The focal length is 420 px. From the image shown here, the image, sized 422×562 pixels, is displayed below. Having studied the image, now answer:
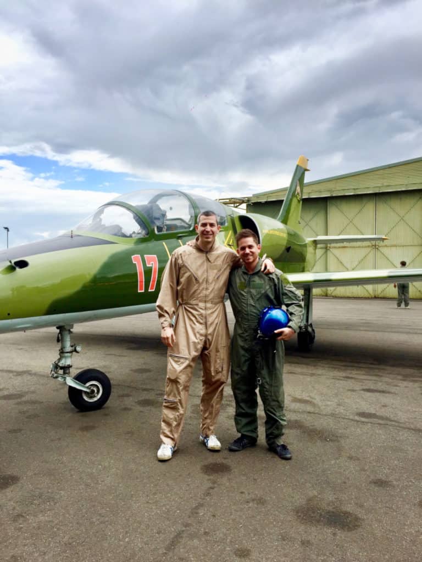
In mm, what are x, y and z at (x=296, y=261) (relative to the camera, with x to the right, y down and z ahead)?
(1937, -439, 9492)

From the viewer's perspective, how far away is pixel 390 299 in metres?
22.7

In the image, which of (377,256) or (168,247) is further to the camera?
(377,256)

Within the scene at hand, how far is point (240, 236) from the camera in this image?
3.38 m

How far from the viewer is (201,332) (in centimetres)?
337

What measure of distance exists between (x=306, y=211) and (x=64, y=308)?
23.3 m

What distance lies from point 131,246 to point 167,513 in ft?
9.78

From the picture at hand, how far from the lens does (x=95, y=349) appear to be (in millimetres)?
8062

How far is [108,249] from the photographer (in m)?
4.54

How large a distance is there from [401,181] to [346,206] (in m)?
3.13

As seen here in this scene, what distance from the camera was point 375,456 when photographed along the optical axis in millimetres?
3268

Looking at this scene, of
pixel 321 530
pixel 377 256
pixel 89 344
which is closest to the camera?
pixel 321 530

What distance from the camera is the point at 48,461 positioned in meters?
3.25

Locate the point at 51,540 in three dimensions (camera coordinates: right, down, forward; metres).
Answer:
(-0.85, 1.39, 2.25)

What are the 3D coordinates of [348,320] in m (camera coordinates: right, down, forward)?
(4.14, 1.20, 12.74)

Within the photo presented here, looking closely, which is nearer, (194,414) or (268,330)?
(268,330)

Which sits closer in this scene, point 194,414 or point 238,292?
point 238,292

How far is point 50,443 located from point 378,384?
400 cm

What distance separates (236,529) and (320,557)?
466 millimetres

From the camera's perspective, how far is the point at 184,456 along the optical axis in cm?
332

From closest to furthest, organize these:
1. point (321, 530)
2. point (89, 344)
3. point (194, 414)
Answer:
point (321, 530) < point (194, 414) < point (89, 344)

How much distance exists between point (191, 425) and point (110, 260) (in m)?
1.87

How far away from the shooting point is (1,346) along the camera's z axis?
862cm
